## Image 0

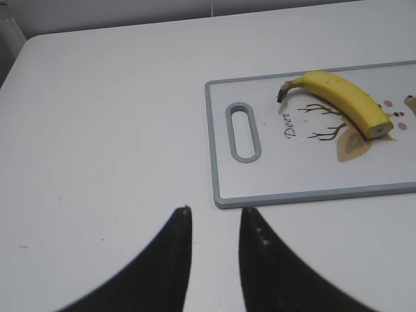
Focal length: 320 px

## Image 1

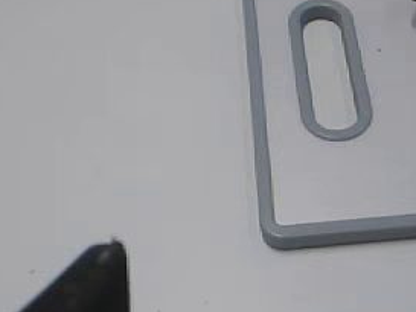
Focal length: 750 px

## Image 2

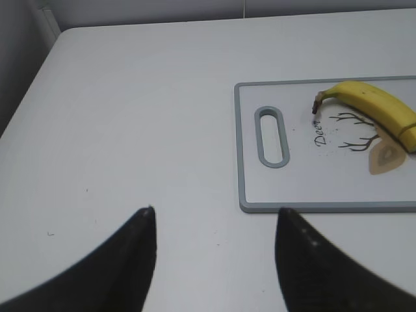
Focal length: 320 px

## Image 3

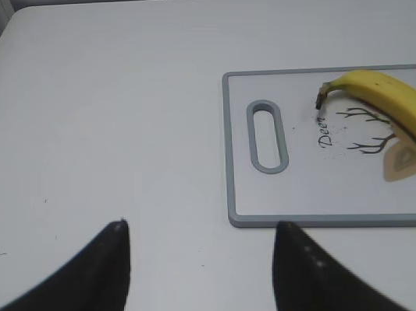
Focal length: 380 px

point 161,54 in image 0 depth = 58.3 centimetres.
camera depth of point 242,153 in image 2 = 42.2 centimetres.
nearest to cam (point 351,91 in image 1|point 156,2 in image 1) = Point 351,91 in image 1.
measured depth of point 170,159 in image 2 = 43.0 centimetres.
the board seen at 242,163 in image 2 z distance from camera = 41.1 centimetres.
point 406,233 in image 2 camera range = 34.5 centimetres.
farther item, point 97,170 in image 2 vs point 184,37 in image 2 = Point 184,37 in image 2.
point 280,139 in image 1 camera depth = 40.8 centimetres.
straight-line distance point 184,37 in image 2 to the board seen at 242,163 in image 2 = 32.7 centimetres.
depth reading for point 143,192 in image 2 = 39.8 centimetres.
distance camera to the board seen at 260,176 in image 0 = 39.3 centimetres.
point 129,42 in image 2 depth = 62.5 centimetres.
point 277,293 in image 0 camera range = 6.8 centimetres.
